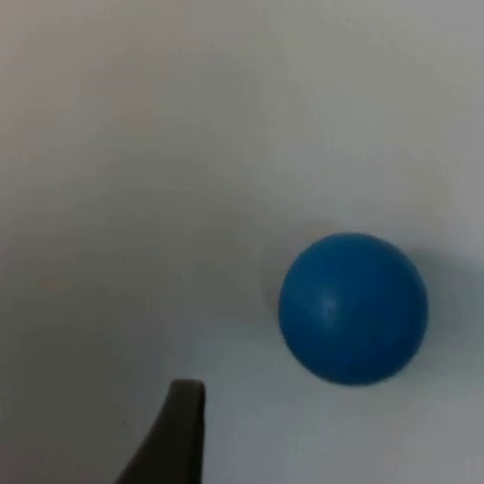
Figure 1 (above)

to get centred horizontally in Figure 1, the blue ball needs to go left.
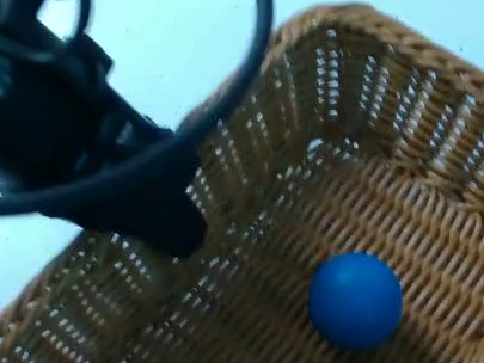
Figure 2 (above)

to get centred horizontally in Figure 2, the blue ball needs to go left.
